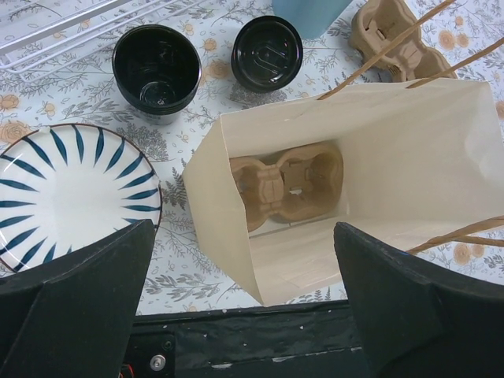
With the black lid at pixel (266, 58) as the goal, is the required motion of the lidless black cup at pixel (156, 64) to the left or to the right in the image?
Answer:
Right.
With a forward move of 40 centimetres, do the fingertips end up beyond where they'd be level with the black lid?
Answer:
Yep.
